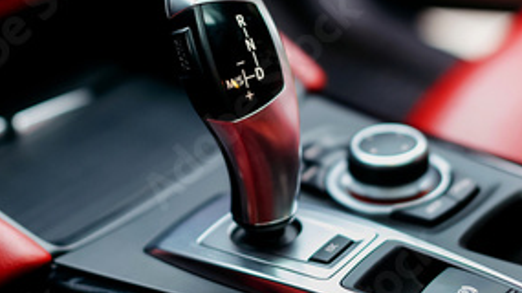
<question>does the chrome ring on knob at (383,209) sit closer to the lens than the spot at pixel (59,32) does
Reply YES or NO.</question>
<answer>YES.</answer>
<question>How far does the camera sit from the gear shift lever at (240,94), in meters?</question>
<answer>About 0.737 meters.</answer>
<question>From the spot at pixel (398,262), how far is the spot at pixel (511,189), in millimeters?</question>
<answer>About 97 millimeters.</answer>
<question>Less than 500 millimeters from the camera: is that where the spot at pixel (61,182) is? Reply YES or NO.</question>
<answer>NO.</answer>
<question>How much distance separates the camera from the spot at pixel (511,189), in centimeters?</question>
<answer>About 83.8 centimeters.</answer>
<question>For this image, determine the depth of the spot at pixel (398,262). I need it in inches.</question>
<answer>About 30.4 inches.</answer>
